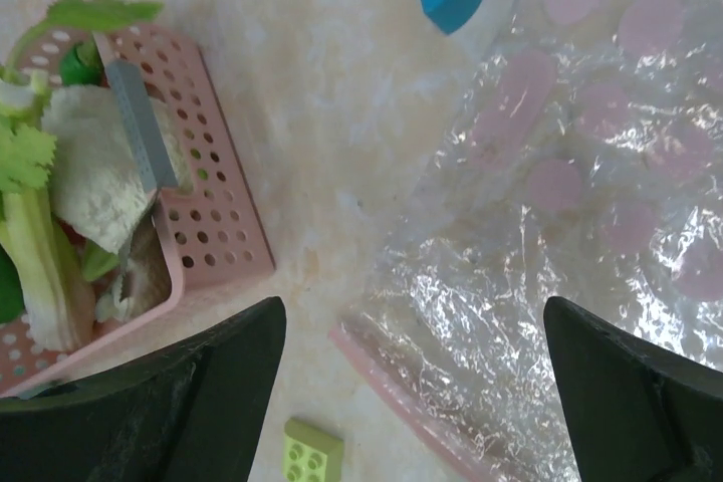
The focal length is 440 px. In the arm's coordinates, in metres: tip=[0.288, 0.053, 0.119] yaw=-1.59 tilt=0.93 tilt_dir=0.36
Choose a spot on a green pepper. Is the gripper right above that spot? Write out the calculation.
Green pepper: at (80, 65)
Going straight down, the gripper lands at: (501, 276)
Offset right in the image ≈ -0.270 m
Offset up in the image ≈ 0.135 m
Image right, in the arm's axes = (cos(yaw), sin(yaw)) = (cos(-1.59), sin(-1.59)) = (-0.019, -1.000)
Image up, in the arm's axes = (-sin(yaw), cos(yaw)) = (1.000, -0.019)
Move = offset right × image right + offset up × image up = -0.270 × (-0.019, -1.000) + 0.135 × (1.000, -0.019) = (0.140, 0.267) m
Goal = tip + move = (0.288, 0.053) + (0.140, 0.267) = (0.428, 0.320) m
Distance to move = √(0.140² + 0.267²) = 0.301 m
Lined up (within 0.02 m)? 0.301 ≥ 0.02, so no
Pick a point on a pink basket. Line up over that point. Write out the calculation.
Pink basket: at (217, 253)
Going straight down, the gripper lands at: (501, 276)
Offset right in the image ≈ -0.161 m
Offset up in the image ≈ 0.010 m
Image right, in the arm's axes = (cos(yaw), sin(yaw)) = (cos(-1.59), sin(-1.59)) = (-0.019, -1.000)
Image up, in the arm's axes = (-sin(yaw), cos(yaw)) = (1.000, -0.019)
Move = offset right × image right + offset up × image up = -0.161 × (-0.019, -1.000) + 0.010 × (1.000, -0.019) = (0.013, 0.161) m
Goal = tip + move = (0.288, 0.053) + (0.013, 0.161) = (0.301, 0.214) m
Distance to move = √(0.013² + 0.161²) = 0.162 m
Lined up to begin with (within 0.02 m)? 0.162 ≥ 0.02, so no
